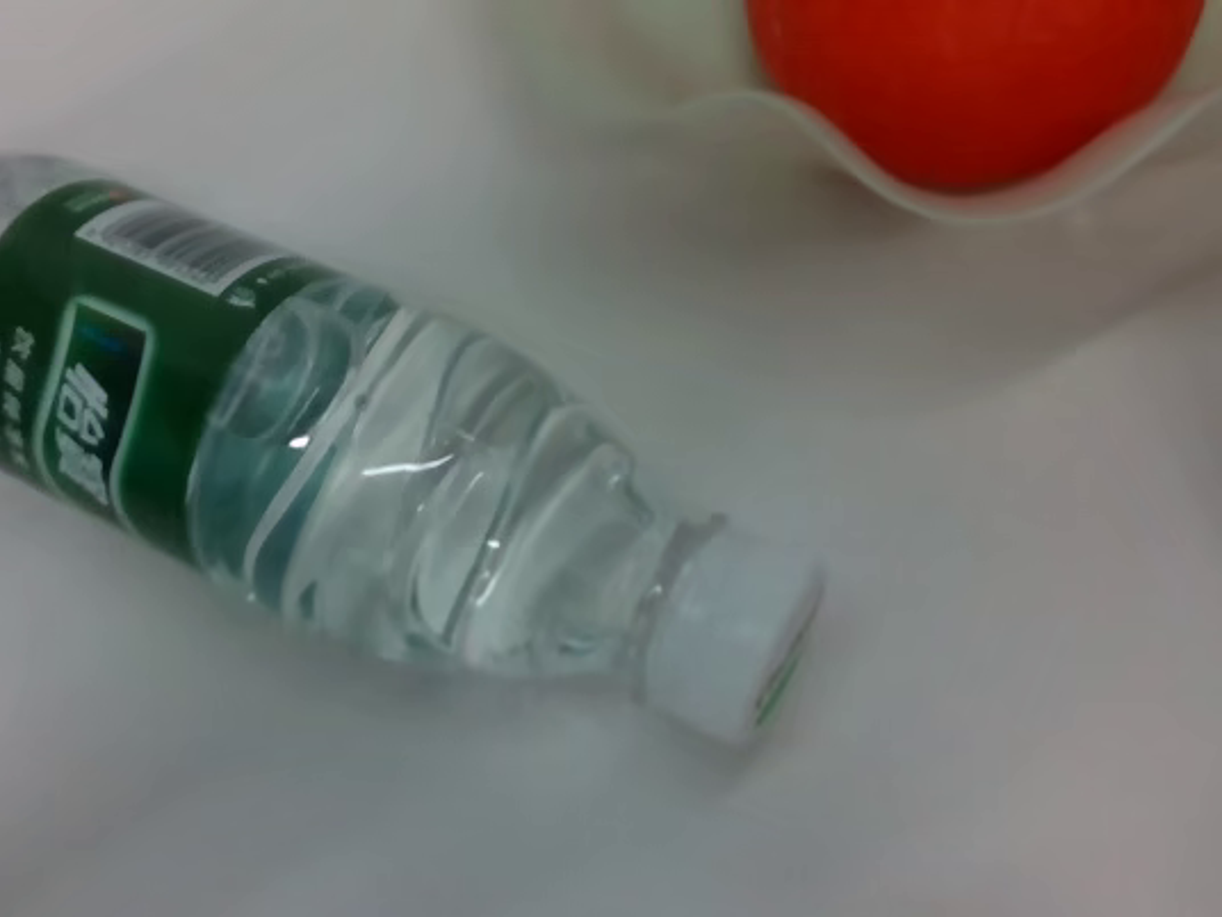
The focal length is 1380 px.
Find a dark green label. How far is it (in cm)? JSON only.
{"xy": [197, 400], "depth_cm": 22.4}
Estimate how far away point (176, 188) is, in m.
0.32
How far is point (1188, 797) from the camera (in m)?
0.23
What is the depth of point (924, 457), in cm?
25.9
